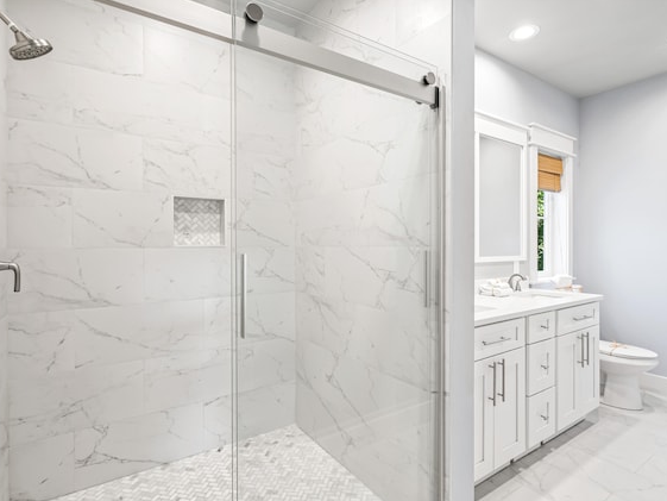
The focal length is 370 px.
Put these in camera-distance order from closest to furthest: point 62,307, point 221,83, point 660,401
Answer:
point 62,307 < point 221,83 < point 660,401

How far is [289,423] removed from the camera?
50.7 inches

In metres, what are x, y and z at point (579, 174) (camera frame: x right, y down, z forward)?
(2.38, -0.73, 3.47)

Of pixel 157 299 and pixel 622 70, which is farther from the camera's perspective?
pixel 622 70

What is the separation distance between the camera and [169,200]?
6.76ft

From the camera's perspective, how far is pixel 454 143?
1.48 meters

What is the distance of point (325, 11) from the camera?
2083mm

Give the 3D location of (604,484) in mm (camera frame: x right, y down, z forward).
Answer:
(1407, 1215, 1854)

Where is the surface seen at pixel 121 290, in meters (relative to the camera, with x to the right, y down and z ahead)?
(-1.07, 0.21, 1.94)

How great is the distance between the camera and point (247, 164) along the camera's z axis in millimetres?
1168

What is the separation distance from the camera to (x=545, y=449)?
218cm

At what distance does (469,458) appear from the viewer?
1.53 meters

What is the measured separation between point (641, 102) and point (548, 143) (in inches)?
35.4

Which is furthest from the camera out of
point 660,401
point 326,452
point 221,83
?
point 660,401

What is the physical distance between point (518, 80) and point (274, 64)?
2.50 m

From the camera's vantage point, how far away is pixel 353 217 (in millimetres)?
1429

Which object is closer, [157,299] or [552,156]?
[157,299]

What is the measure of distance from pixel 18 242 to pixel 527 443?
8.84 feet

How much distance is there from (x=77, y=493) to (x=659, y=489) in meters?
2.87

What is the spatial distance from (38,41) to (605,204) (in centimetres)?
401

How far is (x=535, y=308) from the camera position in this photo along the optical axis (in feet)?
6.51

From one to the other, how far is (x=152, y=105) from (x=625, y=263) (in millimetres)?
3847

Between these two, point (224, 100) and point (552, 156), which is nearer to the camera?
point (224, 100)
